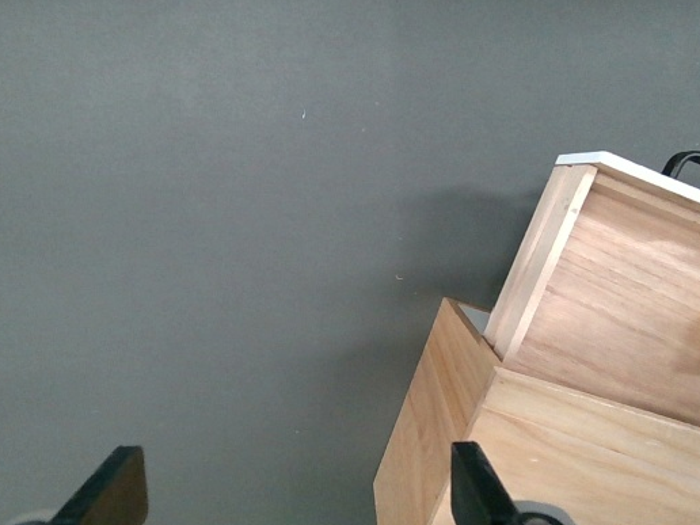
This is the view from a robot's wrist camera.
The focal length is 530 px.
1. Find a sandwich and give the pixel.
not in the image
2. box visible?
yes
